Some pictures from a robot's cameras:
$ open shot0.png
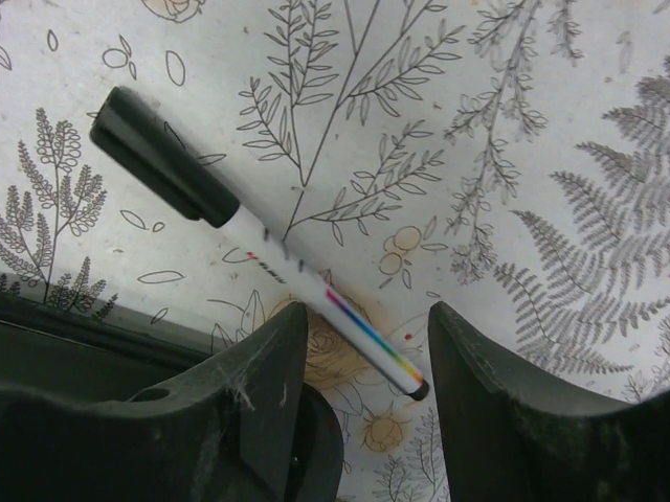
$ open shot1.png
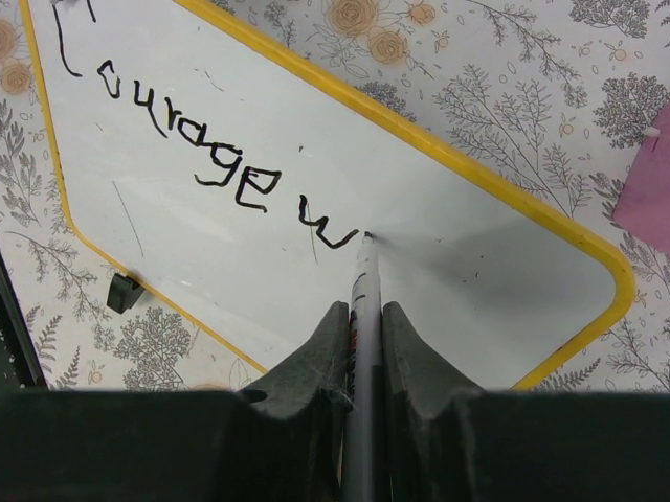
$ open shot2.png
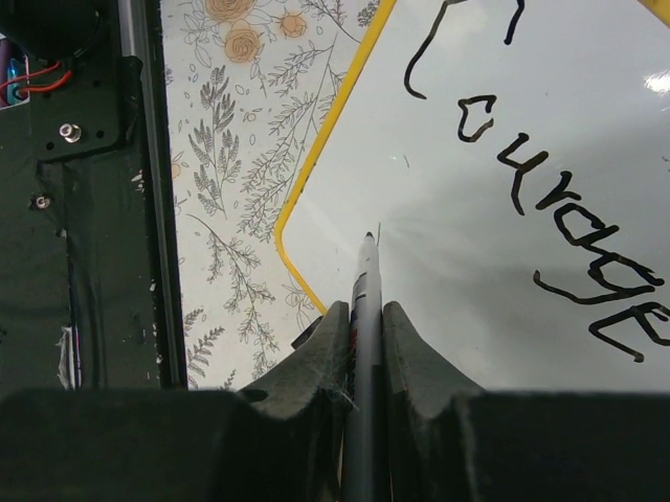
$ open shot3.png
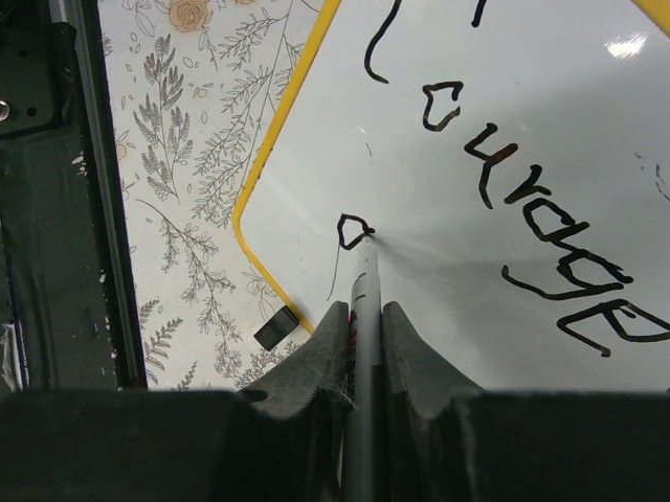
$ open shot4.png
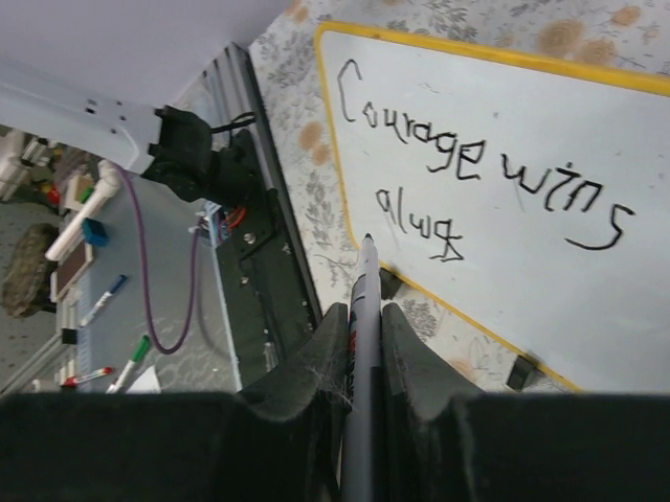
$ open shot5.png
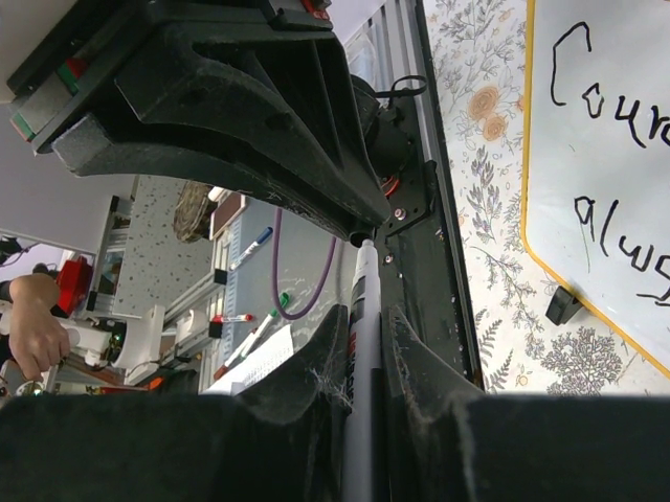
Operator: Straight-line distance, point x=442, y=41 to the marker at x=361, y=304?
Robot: 532 mm.
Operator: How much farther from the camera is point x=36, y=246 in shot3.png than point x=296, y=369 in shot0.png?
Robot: 176 mm.
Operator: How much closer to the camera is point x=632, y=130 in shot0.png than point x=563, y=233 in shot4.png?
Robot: 91 mm.
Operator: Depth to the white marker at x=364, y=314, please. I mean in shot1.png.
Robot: 133 mm.
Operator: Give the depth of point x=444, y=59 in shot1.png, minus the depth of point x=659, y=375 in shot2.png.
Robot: 209 mm.
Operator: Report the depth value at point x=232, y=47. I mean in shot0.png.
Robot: 120 mm.
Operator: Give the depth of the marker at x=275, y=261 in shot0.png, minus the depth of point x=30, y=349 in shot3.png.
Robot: -162 mm.
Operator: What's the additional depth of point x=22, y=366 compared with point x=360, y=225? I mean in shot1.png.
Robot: 171 mm.
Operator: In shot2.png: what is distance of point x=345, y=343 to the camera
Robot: 116 mm.
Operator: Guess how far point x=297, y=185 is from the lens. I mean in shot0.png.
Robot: 138 mm.
